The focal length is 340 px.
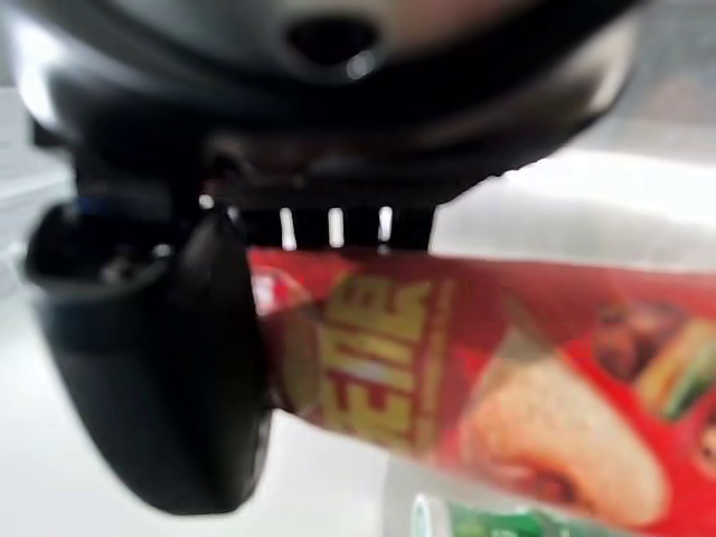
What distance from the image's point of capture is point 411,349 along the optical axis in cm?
7.3

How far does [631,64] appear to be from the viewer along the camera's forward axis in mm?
245

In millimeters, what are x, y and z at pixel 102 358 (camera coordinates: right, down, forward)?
(-35, 11, 46)

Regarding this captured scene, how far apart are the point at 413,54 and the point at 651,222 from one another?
9.92 inches

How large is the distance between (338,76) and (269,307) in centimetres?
5.3

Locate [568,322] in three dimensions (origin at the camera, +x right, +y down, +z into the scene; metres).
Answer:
(0.042, 0.008, 0.068)

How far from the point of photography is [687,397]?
6.0 cm

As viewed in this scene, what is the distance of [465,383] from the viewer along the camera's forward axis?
0.070 meters

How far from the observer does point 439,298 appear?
7.6 centimetres

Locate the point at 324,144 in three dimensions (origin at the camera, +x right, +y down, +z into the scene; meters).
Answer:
(-0.005, -0.021, 0.051)

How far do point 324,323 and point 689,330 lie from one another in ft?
0.234

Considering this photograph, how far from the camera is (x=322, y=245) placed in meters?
0.095

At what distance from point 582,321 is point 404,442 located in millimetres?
45

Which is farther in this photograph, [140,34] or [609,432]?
[609,432]

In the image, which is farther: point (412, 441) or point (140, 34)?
point (412, 441)

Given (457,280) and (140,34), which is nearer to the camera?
(140,34)

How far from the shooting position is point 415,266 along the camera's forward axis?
0.082 metres

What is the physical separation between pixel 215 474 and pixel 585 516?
72mm

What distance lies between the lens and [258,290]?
8.3cm

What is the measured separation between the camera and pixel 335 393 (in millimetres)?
78

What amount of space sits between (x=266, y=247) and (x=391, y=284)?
39 millimetres
